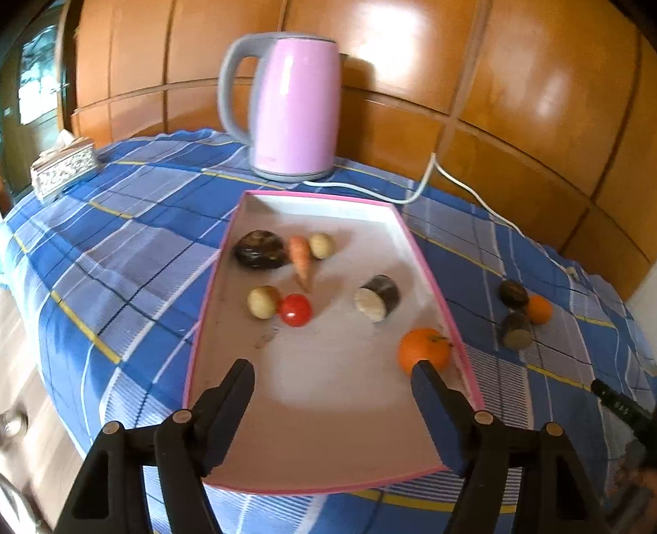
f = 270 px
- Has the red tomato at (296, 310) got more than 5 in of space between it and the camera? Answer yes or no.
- Yes.
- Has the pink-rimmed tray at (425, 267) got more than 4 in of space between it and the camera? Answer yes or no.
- Yes.
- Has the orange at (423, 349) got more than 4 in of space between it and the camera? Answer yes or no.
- Yes.
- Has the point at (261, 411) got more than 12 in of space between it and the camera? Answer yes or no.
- No.
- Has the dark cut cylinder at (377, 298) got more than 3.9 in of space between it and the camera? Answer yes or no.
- Yes.
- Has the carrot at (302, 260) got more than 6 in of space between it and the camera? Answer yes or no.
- Yes.
